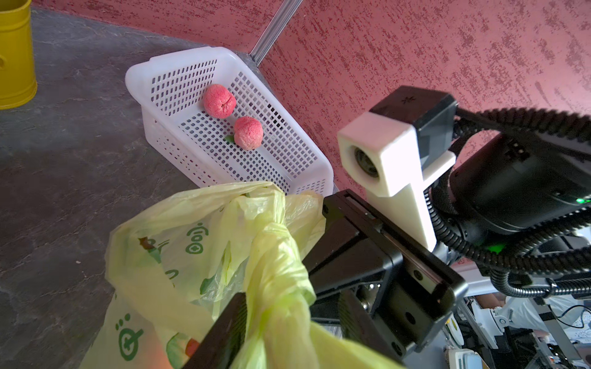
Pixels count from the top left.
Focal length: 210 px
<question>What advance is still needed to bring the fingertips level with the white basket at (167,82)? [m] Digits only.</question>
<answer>0.280</answer>
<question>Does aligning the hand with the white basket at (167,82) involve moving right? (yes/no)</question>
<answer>No.</answer>
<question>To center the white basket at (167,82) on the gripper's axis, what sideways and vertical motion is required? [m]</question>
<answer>left 0.189, then up 0.074</answer>
